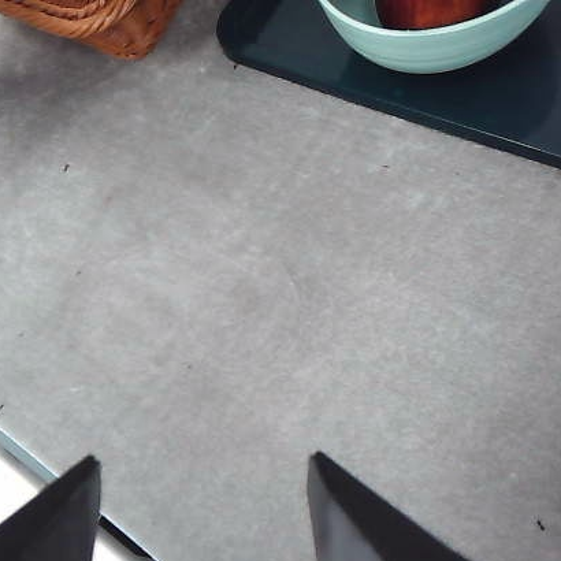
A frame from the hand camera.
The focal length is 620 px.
### Move the end effector until it points at the dark tray at pixel (543, 101) — how far in each direction, sideways and vertical?
16.2cm right / 6.5cm up

### How should I move, left or right, to get my gripper in line with the teal bowl at pixel (453, 47)?
Right

### I need to line up with the wicker basket at pixel (125, 28). How far sideways?
4.5cm left

### What is the depth gap between the gripper fingertips and the dark tray at pixel (543, 101), along the approach direction only?
Roughly 20.8cm

